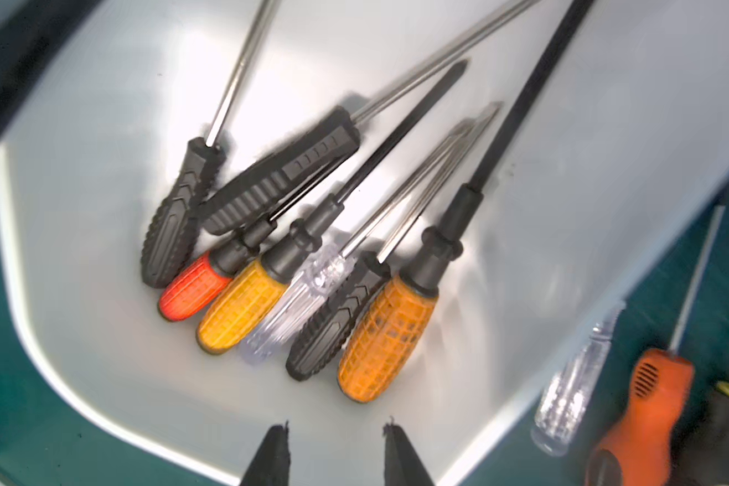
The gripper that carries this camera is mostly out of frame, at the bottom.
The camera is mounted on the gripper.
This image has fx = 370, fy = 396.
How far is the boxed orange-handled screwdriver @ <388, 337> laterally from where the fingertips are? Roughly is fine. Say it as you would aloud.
right: two centimetres

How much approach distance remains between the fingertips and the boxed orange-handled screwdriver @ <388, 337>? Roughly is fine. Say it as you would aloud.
six centimetres

